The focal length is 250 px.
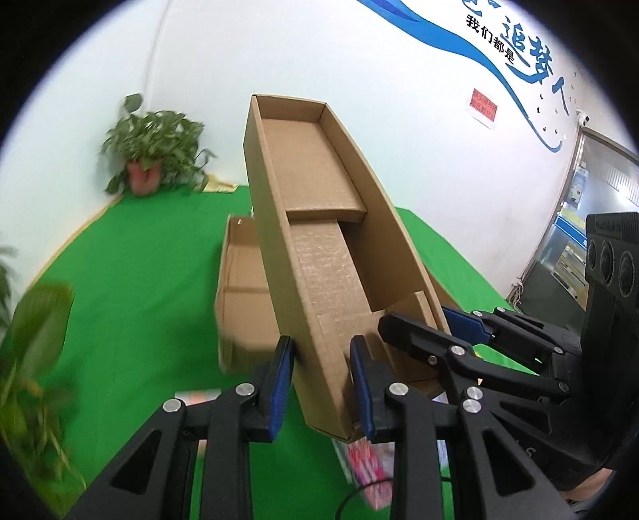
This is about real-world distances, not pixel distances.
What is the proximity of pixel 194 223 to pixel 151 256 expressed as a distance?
19.7 centimetres

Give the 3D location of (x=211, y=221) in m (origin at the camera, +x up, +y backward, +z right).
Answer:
(0.159, -0.653, -0.319)

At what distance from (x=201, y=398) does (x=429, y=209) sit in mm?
1393

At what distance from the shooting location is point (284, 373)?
0.316ft

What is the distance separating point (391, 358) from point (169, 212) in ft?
2.507

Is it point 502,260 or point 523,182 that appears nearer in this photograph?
point 523,182

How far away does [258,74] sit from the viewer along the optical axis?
2.272 feet

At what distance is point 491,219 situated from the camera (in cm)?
146.5

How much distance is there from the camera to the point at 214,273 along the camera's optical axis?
18.44 inches

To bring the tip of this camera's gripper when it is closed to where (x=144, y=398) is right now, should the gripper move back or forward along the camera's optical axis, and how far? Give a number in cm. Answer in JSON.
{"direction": "forward", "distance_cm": 9.8}

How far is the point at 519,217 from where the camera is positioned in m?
1.539

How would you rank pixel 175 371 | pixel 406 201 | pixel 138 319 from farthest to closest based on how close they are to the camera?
pixel 406 201
pixel 138 319
pixel 175 371

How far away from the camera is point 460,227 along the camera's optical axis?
4.692 feet

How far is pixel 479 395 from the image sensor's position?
6.7 cm

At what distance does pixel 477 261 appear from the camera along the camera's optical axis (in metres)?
1.688

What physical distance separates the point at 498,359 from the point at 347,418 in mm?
536

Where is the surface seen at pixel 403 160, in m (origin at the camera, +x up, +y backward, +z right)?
(0.569, -1.069, 0.407)

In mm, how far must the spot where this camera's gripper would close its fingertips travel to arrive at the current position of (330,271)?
64

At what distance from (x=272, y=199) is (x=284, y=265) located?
4.4cm

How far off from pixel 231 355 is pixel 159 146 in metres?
0.743

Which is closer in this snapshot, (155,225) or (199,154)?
(155,225)

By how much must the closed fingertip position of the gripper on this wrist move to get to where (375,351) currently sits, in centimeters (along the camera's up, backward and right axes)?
(-1.3, -1.7, 3.5)

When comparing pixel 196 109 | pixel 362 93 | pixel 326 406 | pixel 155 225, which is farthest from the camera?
pixel 362 93

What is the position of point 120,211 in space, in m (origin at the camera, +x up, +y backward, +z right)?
(0.218, -0.598, -0.670)

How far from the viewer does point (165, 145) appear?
0.627m

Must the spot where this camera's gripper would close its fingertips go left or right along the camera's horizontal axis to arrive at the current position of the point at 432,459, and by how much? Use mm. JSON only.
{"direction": "right", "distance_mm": 28}

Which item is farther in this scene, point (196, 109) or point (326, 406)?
point (196, 109)
